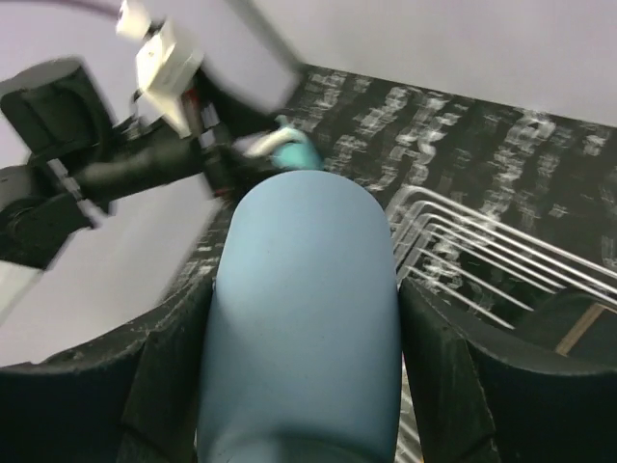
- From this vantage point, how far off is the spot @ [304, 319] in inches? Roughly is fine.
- I'd say 4 in.
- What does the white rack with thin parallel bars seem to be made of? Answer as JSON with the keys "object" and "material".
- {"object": "white rack", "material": "coated metal wire"}
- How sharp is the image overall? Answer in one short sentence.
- The image is fairly soft and low in detail, with the background blurry.
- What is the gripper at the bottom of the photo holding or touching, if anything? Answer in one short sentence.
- It is holding a smooth, rounded light blue object that looks like a cup.
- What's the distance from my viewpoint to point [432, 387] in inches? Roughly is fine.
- The camera is 4 in from point [432, 387].
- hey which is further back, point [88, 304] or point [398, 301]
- Point [88, 304] is more distant.
